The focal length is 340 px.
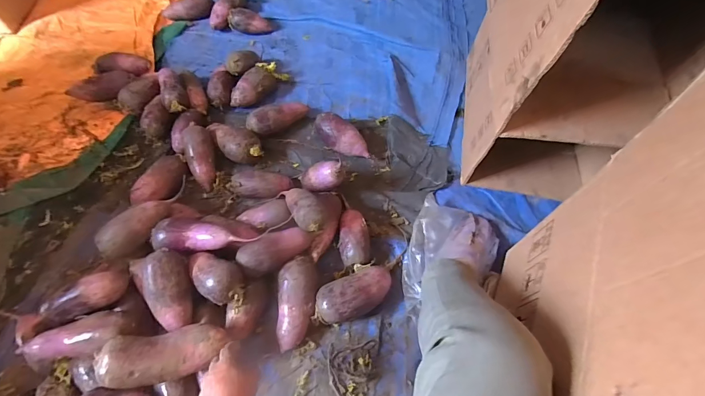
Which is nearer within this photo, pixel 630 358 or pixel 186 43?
pixel 630 358

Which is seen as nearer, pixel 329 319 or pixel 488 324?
pixel 488 324

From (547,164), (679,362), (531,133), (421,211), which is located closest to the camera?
(679,362)

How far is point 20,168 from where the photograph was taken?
2.689 feet

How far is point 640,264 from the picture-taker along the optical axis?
29.2 cm

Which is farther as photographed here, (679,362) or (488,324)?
(488,324)

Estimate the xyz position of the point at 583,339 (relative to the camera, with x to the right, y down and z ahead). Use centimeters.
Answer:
(21.5, 13.2, 32.1)

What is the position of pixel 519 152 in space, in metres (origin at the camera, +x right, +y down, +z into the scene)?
(0.414, -0.114, 0.854)

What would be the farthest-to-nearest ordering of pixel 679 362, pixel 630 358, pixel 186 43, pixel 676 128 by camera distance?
pixel 186 43 → pixel 676 128 → pixel 630 358 → pixel 679 362

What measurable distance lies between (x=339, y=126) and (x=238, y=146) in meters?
0.243

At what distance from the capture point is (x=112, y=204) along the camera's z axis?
797mm

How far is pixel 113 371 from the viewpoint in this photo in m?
0.513

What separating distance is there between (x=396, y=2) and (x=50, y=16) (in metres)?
1.109

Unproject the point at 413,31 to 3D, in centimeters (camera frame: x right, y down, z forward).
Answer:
(18.6, -50.9, 105.1)

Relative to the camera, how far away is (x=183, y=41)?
3.487 ft

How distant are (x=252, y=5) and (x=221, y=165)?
0.626m

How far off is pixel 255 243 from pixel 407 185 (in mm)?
387

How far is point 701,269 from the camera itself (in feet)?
0.773

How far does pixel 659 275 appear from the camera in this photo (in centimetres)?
26.9

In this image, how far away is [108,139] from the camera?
34.80 inches

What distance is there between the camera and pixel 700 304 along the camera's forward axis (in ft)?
0.743

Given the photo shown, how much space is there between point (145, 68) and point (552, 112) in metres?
1.020

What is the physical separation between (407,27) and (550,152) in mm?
562
